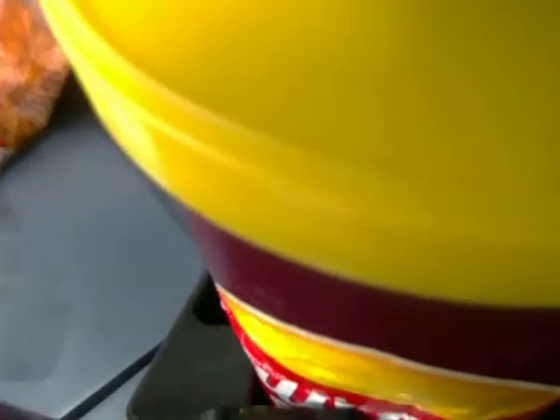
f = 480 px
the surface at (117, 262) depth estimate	11.7 in
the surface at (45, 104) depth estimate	13.6 in
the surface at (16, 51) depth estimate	12.2 in
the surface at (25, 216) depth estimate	12.8 in
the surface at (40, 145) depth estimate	14.1 in
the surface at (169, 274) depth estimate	11.3 in
